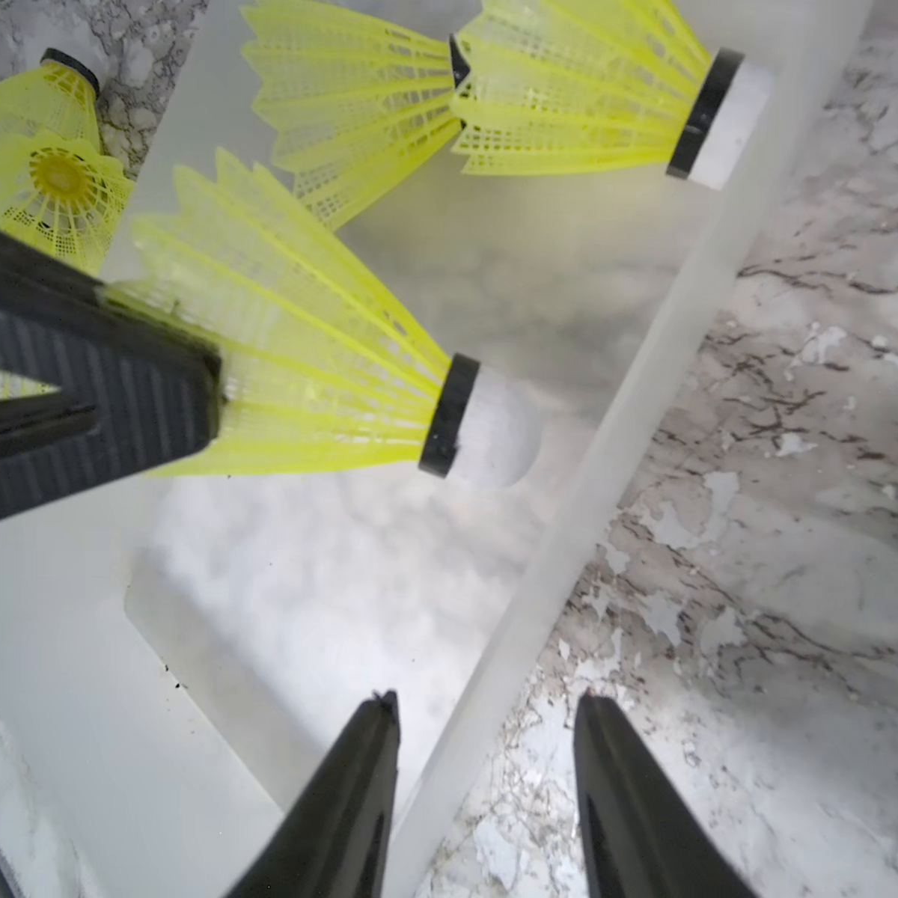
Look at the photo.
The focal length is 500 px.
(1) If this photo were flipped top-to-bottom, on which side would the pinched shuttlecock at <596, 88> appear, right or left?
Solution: right
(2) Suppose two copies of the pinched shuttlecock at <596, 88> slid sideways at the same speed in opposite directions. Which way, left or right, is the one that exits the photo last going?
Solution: left
